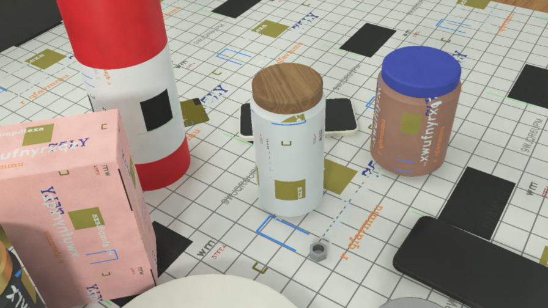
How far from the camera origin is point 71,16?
448 millimetres

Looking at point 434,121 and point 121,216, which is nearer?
point 121,216

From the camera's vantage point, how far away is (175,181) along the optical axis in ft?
1.928

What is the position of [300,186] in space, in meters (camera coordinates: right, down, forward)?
(0.025, 0.031, 0.508)

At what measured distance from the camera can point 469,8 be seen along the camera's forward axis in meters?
0.862

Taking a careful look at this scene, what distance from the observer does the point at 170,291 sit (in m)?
0.460

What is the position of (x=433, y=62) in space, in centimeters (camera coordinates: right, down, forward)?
(15.9, -9.1, 52.9)

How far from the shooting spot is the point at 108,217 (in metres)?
0.411

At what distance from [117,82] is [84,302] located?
199 millimetres

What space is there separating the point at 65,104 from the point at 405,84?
17.74 inches

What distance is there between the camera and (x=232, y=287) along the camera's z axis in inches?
18.15

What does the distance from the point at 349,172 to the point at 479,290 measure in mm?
187

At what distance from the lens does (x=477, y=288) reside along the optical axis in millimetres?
462

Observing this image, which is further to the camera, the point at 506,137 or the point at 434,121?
the point at 506,137

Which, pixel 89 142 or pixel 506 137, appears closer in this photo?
pixel 89 142

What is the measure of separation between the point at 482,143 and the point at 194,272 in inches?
14.11

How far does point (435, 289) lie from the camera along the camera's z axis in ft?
1.540

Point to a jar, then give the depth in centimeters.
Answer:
(414,110), 51.4 centimeters

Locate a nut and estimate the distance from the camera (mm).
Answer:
(320,247), 507 mm
